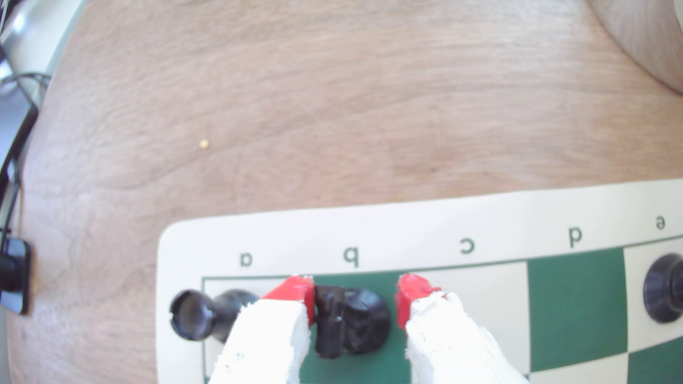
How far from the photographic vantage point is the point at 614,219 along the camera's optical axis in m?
0.127

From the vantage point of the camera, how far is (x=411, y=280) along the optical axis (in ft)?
0.387

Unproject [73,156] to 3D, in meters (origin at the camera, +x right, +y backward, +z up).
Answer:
(-0.159, -0.193, 0.025)

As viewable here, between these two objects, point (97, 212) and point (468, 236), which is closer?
point (468, 236)

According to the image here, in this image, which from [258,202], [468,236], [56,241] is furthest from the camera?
[56,241]

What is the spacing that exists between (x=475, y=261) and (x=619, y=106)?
0.086 m

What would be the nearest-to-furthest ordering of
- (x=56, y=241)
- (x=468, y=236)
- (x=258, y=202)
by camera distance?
(x=468, y=236), (x=258, y=202), (x=56, y=241)

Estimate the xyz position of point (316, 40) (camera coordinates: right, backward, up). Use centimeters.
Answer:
(-1.8, -17.5, 6.8)

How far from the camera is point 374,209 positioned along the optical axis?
5.80 inches

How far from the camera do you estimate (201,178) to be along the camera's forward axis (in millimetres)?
167

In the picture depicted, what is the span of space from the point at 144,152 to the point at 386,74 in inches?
4.45

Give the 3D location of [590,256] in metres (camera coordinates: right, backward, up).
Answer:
(0.077, -0.126, -0.019)

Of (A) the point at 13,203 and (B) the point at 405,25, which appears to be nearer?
(B) the point at 405,25

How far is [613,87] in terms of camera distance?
0.141 meters

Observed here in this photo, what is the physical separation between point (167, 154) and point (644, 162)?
196 mm

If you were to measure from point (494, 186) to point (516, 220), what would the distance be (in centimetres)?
1.4

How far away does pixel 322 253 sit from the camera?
0.147m

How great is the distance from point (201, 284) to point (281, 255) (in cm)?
3.5

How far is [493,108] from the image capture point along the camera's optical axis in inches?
5.88

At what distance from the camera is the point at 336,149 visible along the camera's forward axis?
15.7 cm

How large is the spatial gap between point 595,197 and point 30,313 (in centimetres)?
28.5

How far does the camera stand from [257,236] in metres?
0.153
